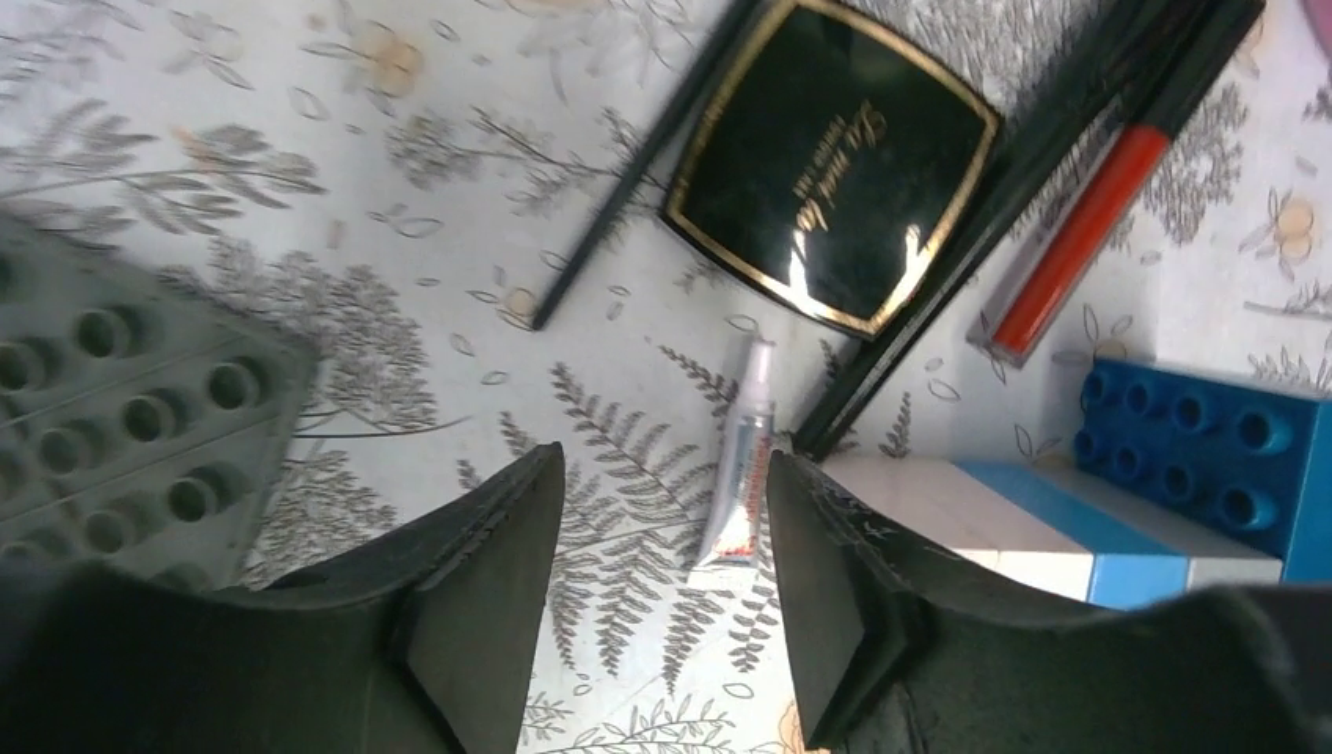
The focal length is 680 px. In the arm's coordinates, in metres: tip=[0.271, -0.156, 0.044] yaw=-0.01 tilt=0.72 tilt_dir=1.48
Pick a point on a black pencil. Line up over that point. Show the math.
Black pencil: at (691, 90)
Where the gripper would land: (651, 432)
Error right in the image ≈ 0.009 m
Error up in the image ≈ 0.088 m
Image right, in the arm's axes = (cos(yaw), sin(yaw)) = (cos(-0.01), sin(-0.01)) = (1.000, -0.010)
Image up, in the arm's axes = (-sin(yaw), cos(yaw)) = (0.010, 1.000)
Move = error right * image right + error up * image up = 0.009 * (1.000, -0.010) + 0.088 * (0.010, 1.000) = (0.010, 0.088) m
Goal = tip + move = (0.271, -0.156) + (0.010, 0.088) = (0.281, -0.068) m
Distance to move = sqrt(0.010^2 + 0.088^2) = 0.089 m
Already lined up (within 0.02 m)? 0.089 >= 0.02, so no
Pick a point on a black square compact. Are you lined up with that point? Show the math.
Black square compact: at (839, 145)
Where the gripper would land: (651, 432)
Error right in the image ≈ 0.041 m
Error up in the image ≈ 0.071 m
Image right, in the arm's axes = (cos(yaw), sin(yaw)) = (cos(-0.01), sin(-0.01)) = (1.000, -0.010)
Image up, in the arm's axes = (-sin(yaw), cos(yaw)) = (0.010, 1.000)
Move = error right * image right + error up * image up = 0.041 * (1.000, -0.010) + 0.071 * (0.010, 1.000) = (0.042, 0.071) m
Goal = tip + move = (0.271, -0.156) + (0.042, 0.071) = (0.313, -0.085) m
Distance to move = sqrt(0.042^2 + 0.071^2) = 0.082 m
Lined up (within 0.02 m)? 0.082 >= 0.02, so no
